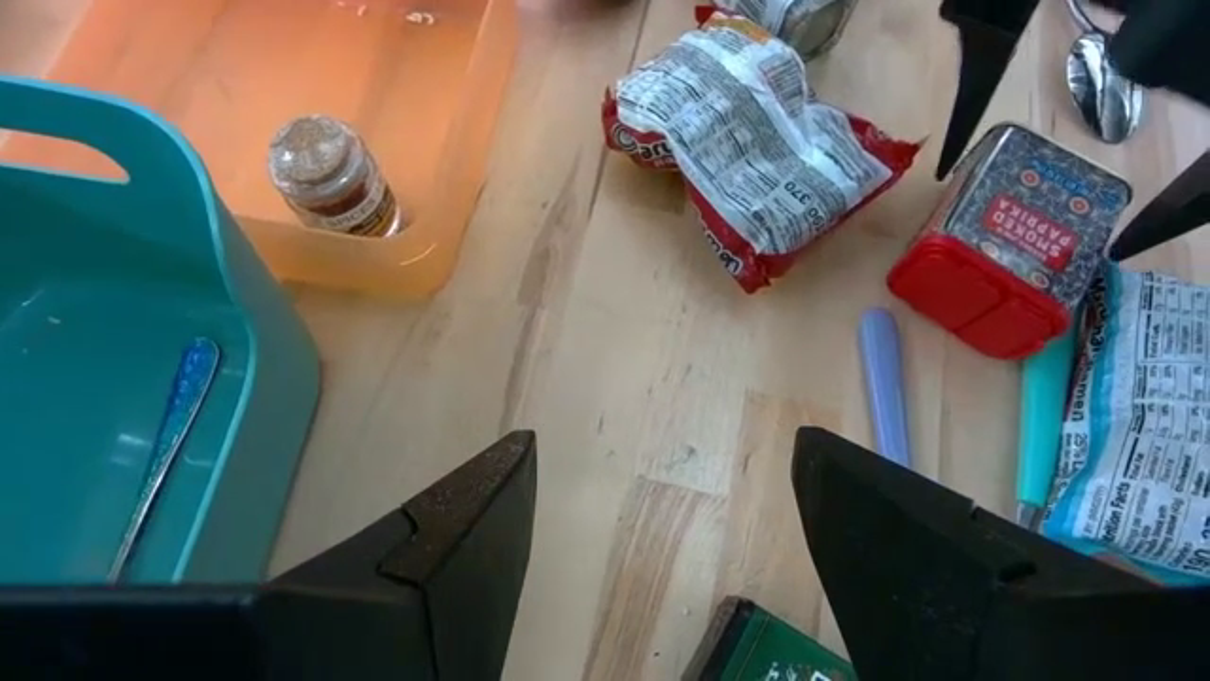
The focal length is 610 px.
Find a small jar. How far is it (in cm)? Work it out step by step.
Pixel: (326, 173)
Edge pixels: (292, 206), (373, 159)
Span in the image = √((373 − 292)² + (206 − 159)²) = 94 px
True span ≈ 3.7 cm
Depth = focal length × true span / span in the image = 610 × 3.7 / 94 = 24.0 cm
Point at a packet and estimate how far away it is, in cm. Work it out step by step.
Pixel: (715, 114)
Edge pixels: (669, 46), (837, 223)
Span in the image = √((837 − 669)² + (223 − 46)²) = 244 px
True span ≈ 11.2 cm
Depth = focal length × true span / span in the image = 610 × 11.2 / 244 = 28.0 cm
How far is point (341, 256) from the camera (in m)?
0.24
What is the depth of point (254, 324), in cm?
19.0
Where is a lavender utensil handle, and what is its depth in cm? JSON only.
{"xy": [880, 331], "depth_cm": 27.9}
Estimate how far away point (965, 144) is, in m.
0.26
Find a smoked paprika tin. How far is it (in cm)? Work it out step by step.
Pixel: (993, 273)
Edge pixels: (957, 334), (1073, 152)
Span in the image = √((1073 − 957)² + (334 − 152)²) = 216 px
True span ≈ 9.3 cm
Depth = focal length × true span / span in the image = 610 × 9.3 / 216 = 26.3 cm
